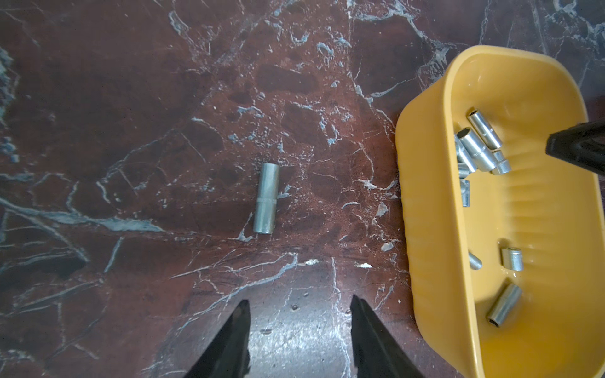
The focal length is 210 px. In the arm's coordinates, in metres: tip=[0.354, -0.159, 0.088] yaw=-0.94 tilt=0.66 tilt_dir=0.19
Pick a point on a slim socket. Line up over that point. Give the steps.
Slim socket: at (507, 300)
Where the gripper would land: (272, 269)
Error right in the image ~ 0.241 m
Error up in the image ~ -0.043 m
Image right, in the arm's axes = (cos(yaw), sin(yaw)) = (cos(-0.94), sin(-0.94)) = (0.590, -0.808)
Image up, in the arm's axes = (-sin(yaw), cos(yaw)) = (0.808, 0.590)
Move = error right * image right + error up * image up = 0.241 * (0.590, -0.808) + (-0.043) * (0.808, 0.590) = (0.107, -0.220) m
Target = tip + move = (0.354, -0.159) + (0.107, -0.220) = (0.461, -0.379) m
Distance to move = sqrt(0.107**2 + (-0.220)**2) = 0.245 m
Lined up before moving (within 0.02 m)? 0.245 >= 0.02, so no
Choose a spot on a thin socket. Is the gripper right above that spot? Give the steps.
Thin socket: at (484, 129)
Where the gripper would land: (272, 269)
Error right in the image ~ 0.222 m
Error up in the image ~ 0.124 m
Image right, in the arm's axes = (cos(yaw), sin(yaw)) = (cos(-0.94), sin(-0.94)) = (0.590, -0.808)
Image up, in the arm's axes = (-sin(yaw), cos(yaw)) = (0.808, 0.590)
Move = error right * image right + error up * image up = 0.222 * (0.590, -0.808) + 0.124 * (0.808, 0.590) = (0.231, -0.106) m
Target = tip + move = (0.354, -0.159) + (0.231, -0.106) = (0.585, -0.265) m
Distance to move = sqrt(0.231**2 + (-0.106)**2) = 0.254 m
Lined up (within 0.02 m)? 0.254 >= 0.02, so no
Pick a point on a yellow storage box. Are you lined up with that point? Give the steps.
Yellow storage box: at (536, 208)
Where the gripper would land: (272, 269)
Error right in the image ~ 0.264 m
Error up in the image ~ 0.046 m
Image right, in the arm's axes = (cos(yaw), sin(yaw)) = (cos(-0.94), sin(-0.94)) = (0.590, -0.808)
Image up, in the arm's axes = (-sin(yaw), cos(yaw)) = (0.808, 0.590)
Move = error right * image right + error up * image up = 0.264 * (0.590, -0.808) + 0.046 * (0.808, 0.590) = (0.193, -0.186) m
Target = tip + move = (0.354, -0.159) + (0.193, -0.186) = (0.547, -0.345) m
Distance to move = sqrt(0.193**2 + (-0.186)**2) = 0.268 m
Lined up (within 0.02 m)? 0.268 >= 0.02, so no
